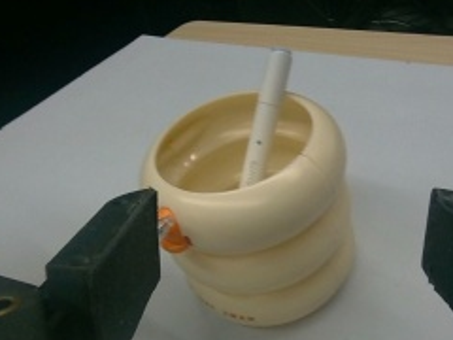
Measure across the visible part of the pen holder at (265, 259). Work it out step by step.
True size ≈ 12.3 cm
Edges: (217, 99), (307, 313)
Size in the image = sqrt((307 - 217)^2 + (313 - 99)^2) = 232 px
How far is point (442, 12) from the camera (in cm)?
150.8
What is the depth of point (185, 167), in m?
0.233
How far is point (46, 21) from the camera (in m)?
1.188
